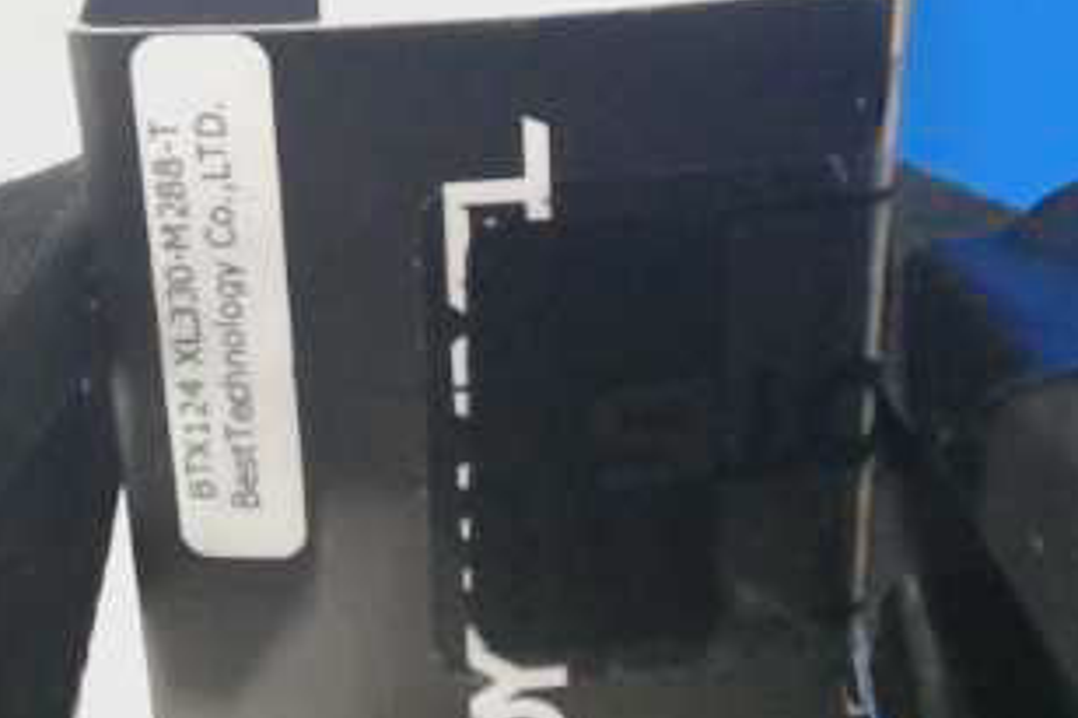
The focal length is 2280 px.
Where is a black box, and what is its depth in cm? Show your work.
Position in the image: (484, 82)
Edge pixels: (113, 330), (881, 280)
Span in the image = √((881 − 113)² + (330 − 280)²) = 770 px
Physical span ≈ 4.3 cm
Depth = focal length × physical span / span in the image = 2280 × 4.3 / 770 = 12.7 cm
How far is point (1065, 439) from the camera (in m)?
0.100
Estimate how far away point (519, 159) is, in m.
0.124
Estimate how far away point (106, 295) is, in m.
0.126
